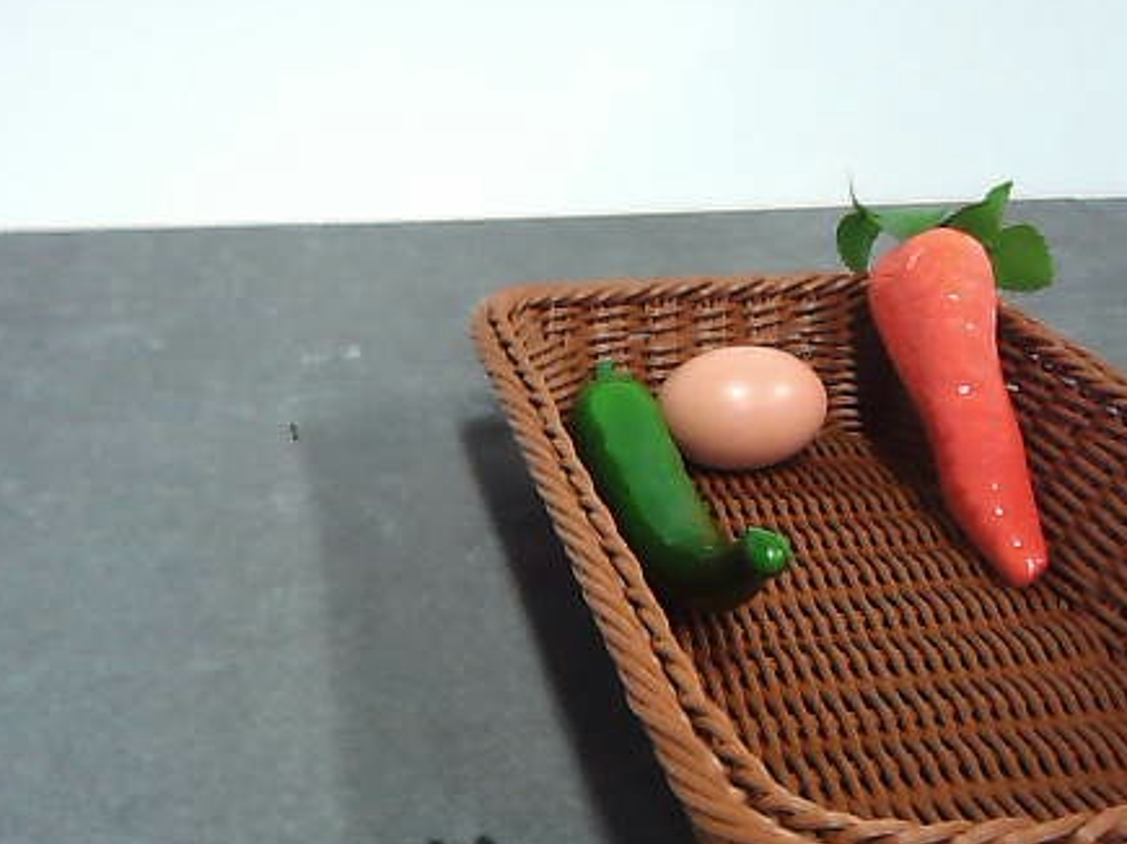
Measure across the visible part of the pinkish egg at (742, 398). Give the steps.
Actual size: about 4.3 cm
Edges: (737, 348), (750, 467)
Apparent size = sqrt((750 - 737)^2 + (467 - 348)^2) = 120 px
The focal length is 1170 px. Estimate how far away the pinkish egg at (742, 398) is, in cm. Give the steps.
Distance from the camera = focal length * actual size / apparent size = 1170 * 4.3 / 120 = 41.9 cm
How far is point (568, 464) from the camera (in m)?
0.316
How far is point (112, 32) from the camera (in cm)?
65.6
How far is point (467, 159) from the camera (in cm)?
72.5
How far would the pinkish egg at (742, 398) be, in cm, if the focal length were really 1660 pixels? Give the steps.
Distance from the camera = focal length * actual size / apparent size = 1660 * 4.3 / 120 = 59.5 cm
